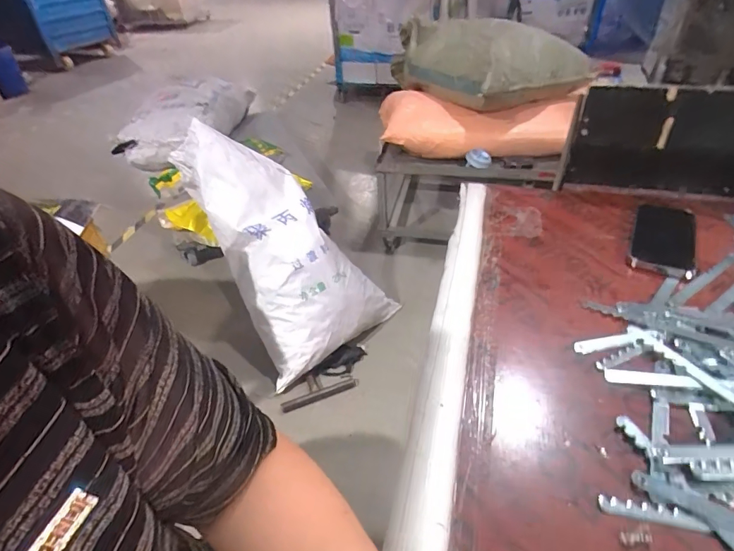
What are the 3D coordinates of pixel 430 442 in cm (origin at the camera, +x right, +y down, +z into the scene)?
(5.5, 14.5, 37.9)

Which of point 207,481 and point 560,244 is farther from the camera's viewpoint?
point 560,244

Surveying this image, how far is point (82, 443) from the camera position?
17.2 centimetres

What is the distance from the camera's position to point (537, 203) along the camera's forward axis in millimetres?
655

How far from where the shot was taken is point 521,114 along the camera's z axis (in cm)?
145.7

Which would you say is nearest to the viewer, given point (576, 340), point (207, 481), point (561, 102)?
point (207, 481)

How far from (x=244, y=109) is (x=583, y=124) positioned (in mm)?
2053

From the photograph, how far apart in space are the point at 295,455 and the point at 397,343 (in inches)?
45.27

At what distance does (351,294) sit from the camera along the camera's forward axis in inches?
51.91

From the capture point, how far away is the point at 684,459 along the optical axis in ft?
1.142

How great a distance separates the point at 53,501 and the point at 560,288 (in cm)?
50.0

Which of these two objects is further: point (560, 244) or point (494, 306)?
point (560, 244)

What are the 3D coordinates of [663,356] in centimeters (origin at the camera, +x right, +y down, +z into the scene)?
(29.5, 8.1, 43.6)

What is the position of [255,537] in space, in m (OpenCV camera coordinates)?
(-0.071, 0.167, 0.278)

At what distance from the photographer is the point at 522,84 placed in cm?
140.7

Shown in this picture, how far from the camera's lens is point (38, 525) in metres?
0.160

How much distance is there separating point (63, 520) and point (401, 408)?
42.49 inches

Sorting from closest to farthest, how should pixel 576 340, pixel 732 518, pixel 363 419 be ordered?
pixel 732 518
pixel 576 340
pixel 363 419

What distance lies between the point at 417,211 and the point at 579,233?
133.8cm

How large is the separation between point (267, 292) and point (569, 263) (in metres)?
0.900

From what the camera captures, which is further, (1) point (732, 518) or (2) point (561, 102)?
(2) point (561, 102)

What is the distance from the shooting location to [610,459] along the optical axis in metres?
0.367

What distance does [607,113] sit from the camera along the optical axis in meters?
0.629
